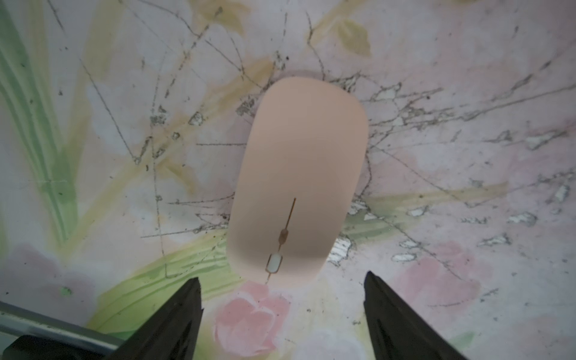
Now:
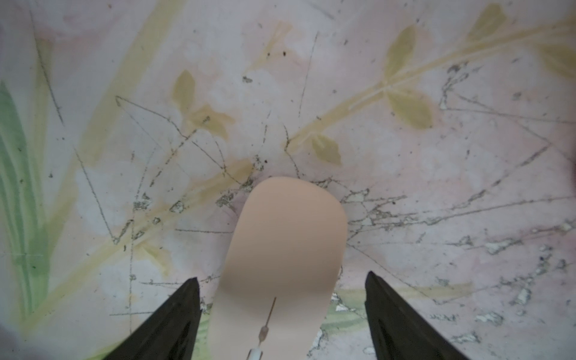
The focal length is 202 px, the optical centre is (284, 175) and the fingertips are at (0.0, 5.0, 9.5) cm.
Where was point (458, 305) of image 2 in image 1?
[491, 207]
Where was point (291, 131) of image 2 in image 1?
[314, 18]
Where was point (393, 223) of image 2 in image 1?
[427, 122]
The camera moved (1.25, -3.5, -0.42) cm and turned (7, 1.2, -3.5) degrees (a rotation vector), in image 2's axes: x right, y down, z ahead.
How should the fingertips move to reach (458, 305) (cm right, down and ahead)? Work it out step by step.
Match in image 1: (491, 207)
Lens distortion: small, but non-square pixels can throw off triangulation
Depth by eye ≈ 12.4 cm
Right of the camera ≈ 10.7 cm
Down from the camera ≈ 7.5 cm
Offset = (right, down, depth) - fingertips = (10.7, 7.5, 12.4) - (0.0, 5.0, 9.5) = (10.7, 2.5, 2.9) cm
Would the fingertips close on that exact spot? no
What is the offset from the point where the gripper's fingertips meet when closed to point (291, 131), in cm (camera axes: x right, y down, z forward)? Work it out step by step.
Match in image 1: (314, 18)
Lens distortion: small
Without the rotation = (314, 18) rotated by (-7, -1.2, 3.5) degrees = (315, 56)
Shift in y = 56 - 131 = -75 px
Pixels from centre = 56 - 175 = -119 px
Depth = (focal length × move down - pixels from centre × move ahead) / shift = (202 × (-3.5) - (-119) × (-0.42)) / (-75) = (-707 - 49.98) / (-75) = -756.98 / (-75) = 10.1 cm
Right of the camera = (x - centre x) × depth / focal length = (291 - 284) × 10.1 / 202 = 0.4 cm
Down from the camera = (y - centre y) × depth / focal length = (131 - 175) × 10.1 / 202 = -2.2 cm
Offset = (right, down, depth) - fingertips = (0.4, -2.2, 10.1) - (0.0, 5.0, 9.5) = (0.4, -7.2, 0.6) cm
Would the fingertips close on that exact spot? no
